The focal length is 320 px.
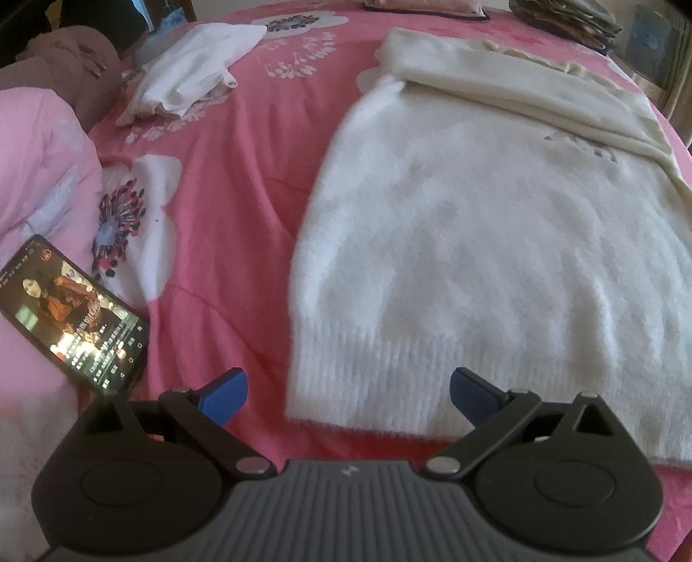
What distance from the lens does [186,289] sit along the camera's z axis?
235 millimetres

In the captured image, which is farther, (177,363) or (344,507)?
(177,363)

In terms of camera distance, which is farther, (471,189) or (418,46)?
(418,46)

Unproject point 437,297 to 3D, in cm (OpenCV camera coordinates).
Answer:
(5.7, 0.1, 20.2)

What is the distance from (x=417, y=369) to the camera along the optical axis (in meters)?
0.185

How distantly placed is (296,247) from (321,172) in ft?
0.238

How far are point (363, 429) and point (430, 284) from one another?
0.331 ft

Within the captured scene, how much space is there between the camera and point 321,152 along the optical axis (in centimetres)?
28.4

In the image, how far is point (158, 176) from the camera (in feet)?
0.970

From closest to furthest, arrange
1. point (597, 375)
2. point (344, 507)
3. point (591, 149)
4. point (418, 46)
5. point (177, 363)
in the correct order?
point (344, 507) → point (597, 375) → point (177, 363) → point (591, 149) → point (418, 46)

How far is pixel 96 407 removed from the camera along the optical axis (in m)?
0.072

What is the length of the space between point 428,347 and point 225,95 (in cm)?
41.1

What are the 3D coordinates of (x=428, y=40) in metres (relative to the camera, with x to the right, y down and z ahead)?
(0.114, -0.365, 0.344)

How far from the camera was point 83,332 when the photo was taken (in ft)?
0.624

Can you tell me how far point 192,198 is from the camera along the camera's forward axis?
274mm

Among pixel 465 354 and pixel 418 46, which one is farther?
pixel 418 46

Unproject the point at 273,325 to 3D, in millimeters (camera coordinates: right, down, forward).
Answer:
(-51, 20, 215)

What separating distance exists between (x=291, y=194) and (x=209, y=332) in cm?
13.1

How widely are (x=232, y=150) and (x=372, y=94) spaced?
15.6cm

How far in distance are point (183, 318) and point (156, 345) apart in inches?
1.26

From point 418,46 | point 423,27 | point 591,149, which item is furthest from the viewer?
point 423,27

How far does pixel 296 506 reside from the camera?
4.9cm

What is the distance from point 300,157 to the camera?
0.282m
